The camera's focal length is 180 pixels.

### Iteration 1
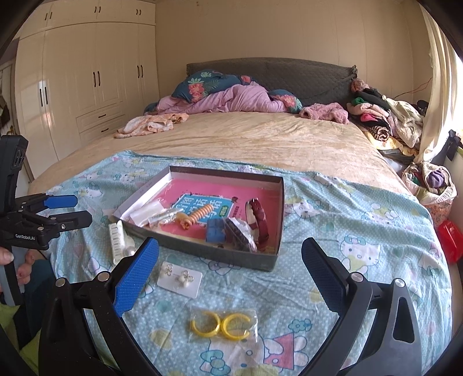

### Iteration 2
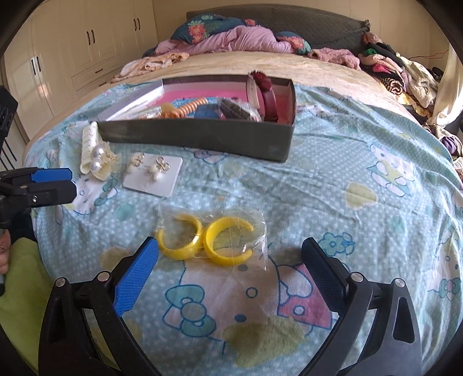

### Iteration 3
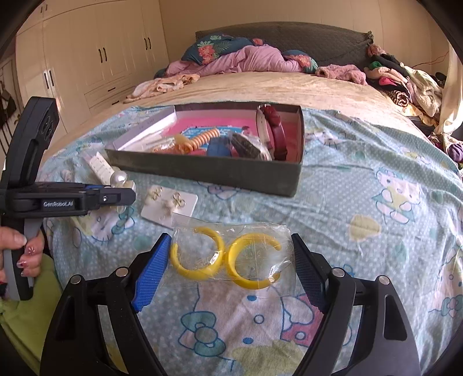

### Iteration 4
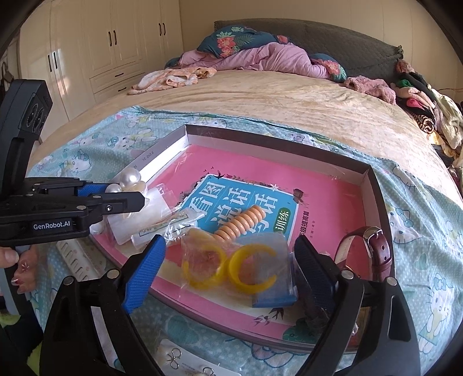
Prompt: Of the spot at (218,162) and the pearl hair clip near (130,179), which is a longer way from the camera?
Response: spot at (218,162)

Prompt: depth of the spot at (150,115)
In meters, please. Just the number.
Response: 0.44

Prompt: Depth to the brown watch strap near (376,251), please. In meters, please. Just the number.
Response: 0.07

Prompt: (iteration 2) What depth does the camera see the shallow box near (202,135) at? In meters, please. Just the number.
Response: 0.17

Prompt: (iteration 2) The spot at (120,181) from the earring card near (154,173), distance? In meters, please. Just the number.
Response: 0.05

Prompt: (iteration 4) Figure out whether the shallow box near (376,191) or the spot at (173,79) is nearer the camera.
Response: shallow box near (376,191)

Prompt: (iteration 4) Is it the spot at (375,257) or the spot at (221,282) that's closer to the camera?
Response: spot at (375,257)

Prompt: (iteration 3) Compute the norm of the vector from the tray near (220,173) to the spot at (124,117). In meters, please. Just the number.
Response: 0.58

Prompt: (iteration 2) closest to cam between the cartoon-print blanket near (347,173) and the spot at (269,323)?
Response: spot at (269,323)

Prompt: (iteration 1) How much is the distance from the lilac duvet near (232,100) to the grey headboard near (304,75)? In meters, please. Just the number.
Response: 0.93

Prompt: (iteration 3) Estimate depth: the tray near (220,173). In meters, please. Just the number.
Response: 0.19

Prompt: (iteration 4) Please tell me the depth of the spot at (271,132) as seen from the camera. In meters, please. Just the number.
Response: 0.32

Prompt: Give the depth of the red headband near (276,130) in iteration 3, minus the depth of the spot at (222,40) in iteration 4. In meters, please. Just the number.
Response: -0.76

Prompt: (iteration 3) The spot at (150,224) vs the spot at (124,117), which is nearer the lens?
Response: spot at (150,224)

